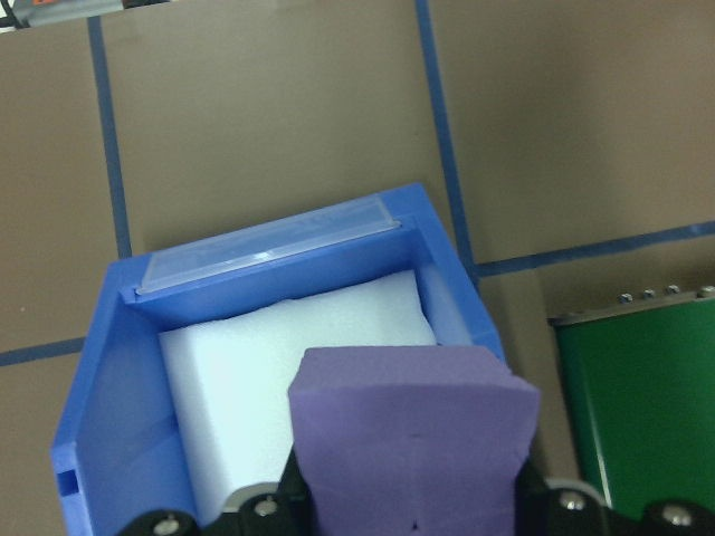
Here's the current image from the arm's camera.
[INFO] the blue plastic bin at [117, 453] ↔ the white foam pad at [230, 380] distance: 3.3 inches
